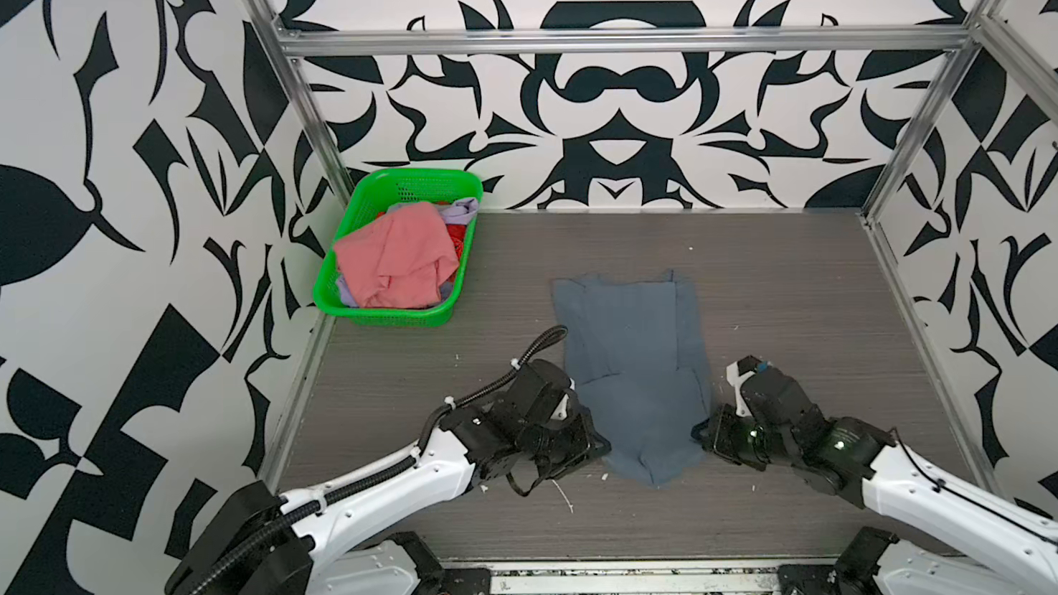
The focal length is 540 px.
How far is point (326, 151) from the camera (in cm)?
111.2
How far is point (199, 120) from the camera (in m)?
0.783
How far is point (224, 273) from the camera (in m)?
0.848
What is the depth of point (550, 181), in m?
1.223
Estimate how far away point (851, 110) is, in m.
1.078
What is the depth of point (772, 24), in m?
0.958
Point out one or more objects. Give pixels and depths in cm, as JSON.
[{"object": "aluminium frame back crossbar", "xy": [810, 33], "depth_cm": 97.9}]
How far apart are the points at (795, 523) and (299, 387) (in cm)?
89.3
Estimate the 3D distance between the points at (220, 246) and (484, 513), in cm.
57.6
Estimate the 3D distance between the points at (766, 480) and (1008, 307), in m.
0.479
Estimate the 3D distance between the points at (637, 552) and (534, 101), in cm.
81.4
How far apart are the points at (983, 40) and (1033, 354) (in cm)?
51.3
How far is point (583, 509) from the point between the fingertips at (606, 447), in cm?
11.4
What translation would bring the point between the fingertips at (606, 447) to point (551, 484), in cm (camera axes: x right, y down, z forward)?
-8.5, 7.5, 4.8
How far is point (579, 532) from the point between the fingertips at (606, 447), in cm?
13.4
